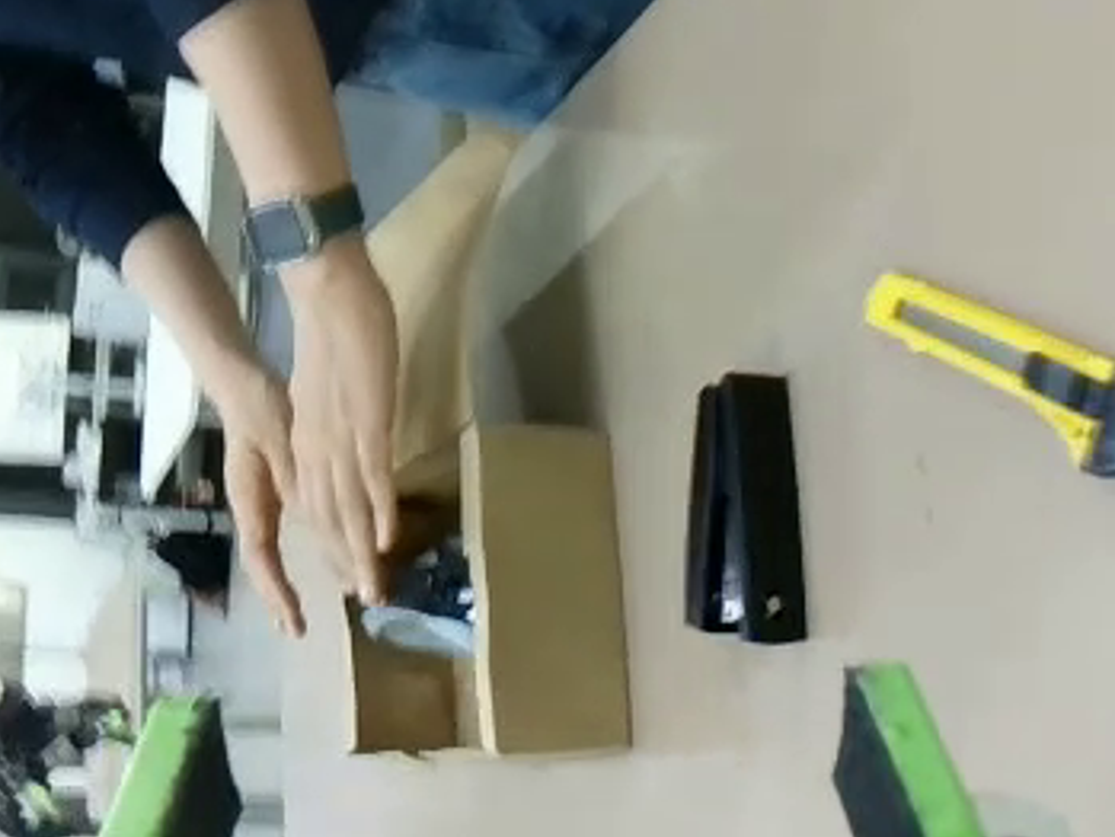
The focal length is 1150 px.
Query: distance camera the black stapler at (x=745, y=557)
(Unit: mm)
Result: ~486 millimetres
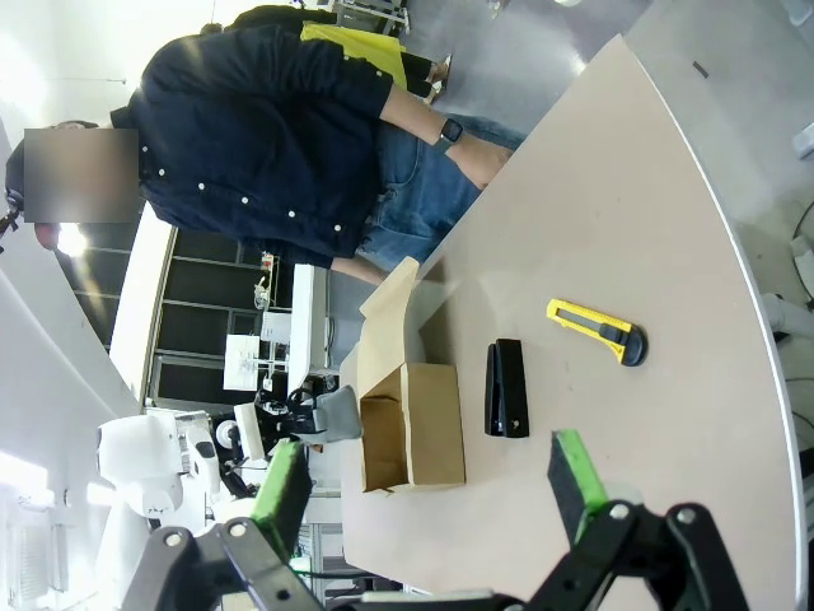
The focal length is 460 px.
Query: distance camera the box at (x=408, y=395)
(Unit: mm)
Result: ~652 millimetres
